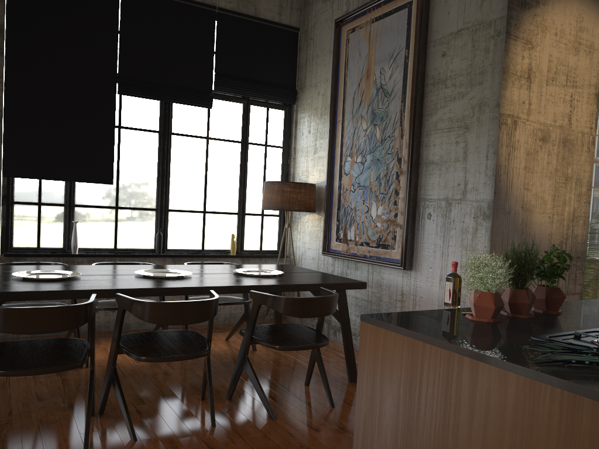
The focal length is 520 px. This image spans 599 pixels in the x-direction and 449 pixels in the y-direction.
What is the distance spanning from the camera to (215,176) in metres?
7.36

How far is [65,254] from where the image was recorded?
6335 mm

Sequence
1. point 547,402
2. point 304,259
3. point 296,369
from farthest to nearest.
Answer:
point 304,259, point 296,369, point 547,402

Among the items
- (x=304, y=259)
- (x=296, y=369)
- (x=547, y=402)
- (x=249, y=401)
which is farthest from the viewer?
(x=304, y=259)

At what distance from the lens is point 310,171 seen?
7.46 m

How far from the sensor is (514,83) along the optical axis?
474cm

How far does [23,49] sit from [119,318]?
4.01 m

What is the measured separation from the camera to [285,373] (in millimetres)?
5336

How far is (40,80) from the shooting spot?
6100 mm

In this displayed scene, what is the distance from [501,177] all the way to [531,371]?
3.67m

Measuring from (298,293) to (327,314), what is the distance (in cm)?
305

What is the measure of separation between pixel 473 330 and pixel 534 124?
3725 mm

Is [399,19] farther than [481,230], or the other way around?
[399,19]

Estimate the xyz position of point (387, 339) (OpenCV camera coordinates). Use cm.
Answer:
(33, 36, 192)

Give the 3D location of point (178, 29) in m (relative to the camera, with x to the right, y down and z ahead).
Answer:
(-1.61, -2.80, 6.86)

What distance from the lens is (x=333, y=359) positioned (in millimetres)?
5924

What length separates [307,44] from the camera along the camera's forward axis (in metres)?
7.60

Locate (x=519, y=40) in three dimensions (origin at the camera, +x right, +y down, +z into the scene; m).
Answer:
(2.00, -1.83, 4.72)

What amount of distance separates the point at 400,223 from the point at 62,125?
418 cm

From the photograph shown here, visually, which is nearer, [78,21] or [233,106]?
[78,21]

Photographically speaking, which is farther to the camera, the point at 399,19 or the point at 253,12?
the point at 253,12

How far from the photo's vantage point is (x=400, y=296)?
5.75 meters

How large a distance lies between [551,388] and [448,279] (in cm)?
102
